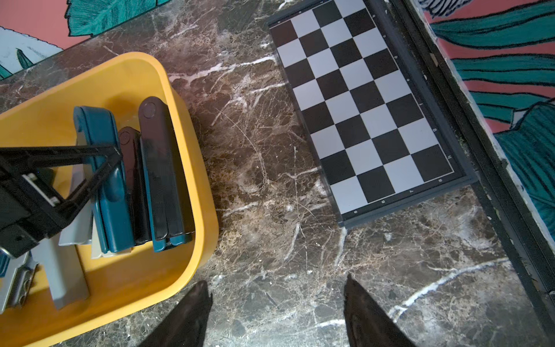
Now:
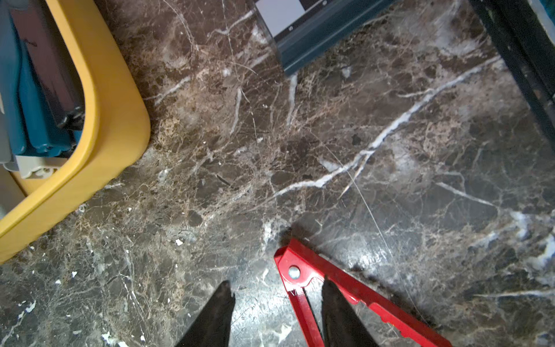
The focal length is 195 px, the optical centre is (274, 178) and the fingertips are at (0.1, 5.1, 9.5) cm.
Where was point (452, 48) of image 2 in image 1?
[471, 241]
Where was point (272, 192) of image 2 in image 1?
[314, 323]
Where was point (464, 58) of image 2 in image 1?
[481, 252]
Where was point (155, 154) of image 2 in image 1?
[213, 258]
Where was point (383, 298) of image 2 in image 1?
out of view
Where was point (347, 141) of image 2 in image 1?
[384, 294]
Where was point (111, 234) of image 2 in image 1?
[153, 322]
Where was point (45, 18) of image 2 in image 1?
[173, 163]
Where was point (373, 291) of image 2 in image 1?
out of view
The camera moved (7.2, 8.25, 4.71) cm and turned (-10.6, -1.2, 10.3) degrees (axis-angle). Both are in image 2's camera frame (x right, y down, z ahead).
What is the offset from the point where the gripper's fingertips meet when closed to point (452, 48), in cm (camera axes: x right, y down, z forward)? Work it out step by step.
Same point in image 1: (471, 241)
Lens distortion: small, but non-square pixels can throw off triangulation
Depth ≈ 15.6 cm
Right of the camera ≈ 14.3 cm
Down from the camera ≈ -9.7 cm
Offset = (right, down, depth) − fingertips = (14.3, -9.7, 15.6) − (0.1, 5.1, 9.5) = (14.2, -14.8, 6.1) cm
Between the fingers? no
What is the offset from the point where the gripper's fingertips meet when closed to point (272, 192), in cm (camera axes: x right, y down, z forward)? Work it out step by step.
Same point in image 1: (314, 323)
Lens distortion: small, but non-square pixels can throw off triangulation
Depth ≈ 18.6 cm
Right of the camera = (x − centre x) × depth ÷ focal length = (272 − 274) × 18.6 ÷ 195 = -0.2 cm
Down from the camera = (y − centre y) × depth ÷ focal length = (192 − 178) × 18.6 ÷ 195 = 1.3 cm
Offset = (right, down, depth) − fingertips = (-0.2, 1.3, 18.6) − (0.1, 5.1, 9.5) = (-0.3, -3.8, 9.1) cm
Between the fingers? no
